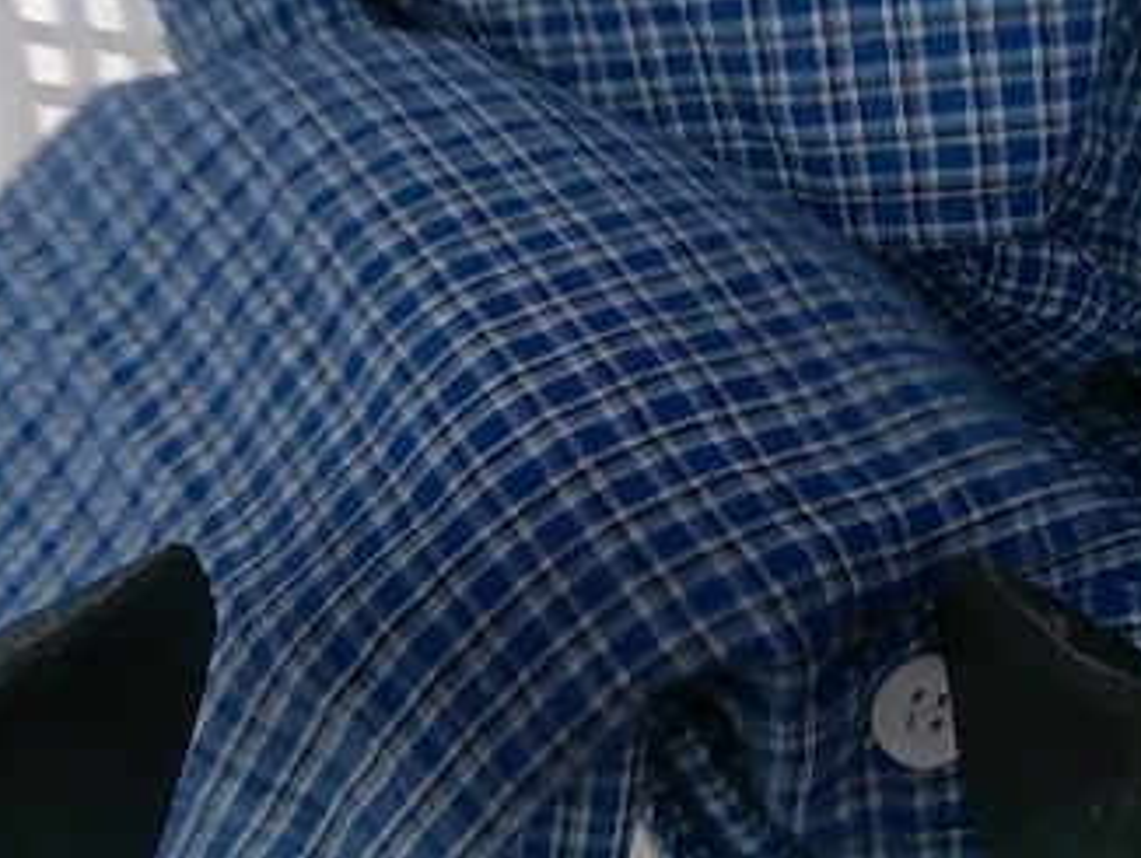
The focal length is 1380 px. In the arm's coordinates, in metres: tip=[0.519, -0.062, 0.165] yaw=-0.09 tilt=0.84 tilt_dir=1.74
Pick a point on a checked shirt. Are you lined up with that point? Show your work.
Checked shirt: at (561, 379)
Going straight down, the gripper lands at: (573, 586)
Error right in the image ≈ -0.003 m
Error up in the image ≈ 0.022 m
Image right, in the arm's axes = (cos(yaw), sin(yaw)) = (cos(-0.09), sin(-0.09)) = (0.996, -0.090)
Image up, in the arm's axes = (-sin(yaw), cos(yaw)) = (0.090, 0.996)
Move = error right × image right + error up × image up = -0.003 × (0.996, -0.090) + 0.022 × (0.090, 0.996) = (-0.001, 0.022) m
New position = tip + move = (0.519, -0.062) + (-0.001, 0.022) = (0.518, -0.040) m
Distance to move = √((-0.001)² + 0.022²) = 0.022 m
Lined up (within 0.02 m)? 0.022 ≥ 0.02, so no
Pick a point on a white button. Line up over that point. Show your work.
White button: at (911, 712)
Going straight down, the gripper lands at: (573, 586)
Error right in the image ≈ 0.035 m
Error up in the image ≈ -0.015 m
Image right, in the arm's axes = (cos(yaw), sin(yaw)) = (cos(-0.09), sin(-0.09)) = (0.996, -0.090)
Image up, in the arm's axes = (-sin(yaw), cos(yaw)) = (0.090, 0.996)
Move = error right × image right + error up × image up = 0.035 × (0.996, -0.090) + (-0.015) × (0.090, 0.996) = (0.034, -0.018) m
New position = tip + move = (0.519, -0.062) + (0.034, -0.018) = (0.553, -0.080) m
Distance to move = √(0.034² + (-0.018)²) = 0.038 m
Lined up before the move (within 0.02 m)? 0.038 ≥ 0.02, so no
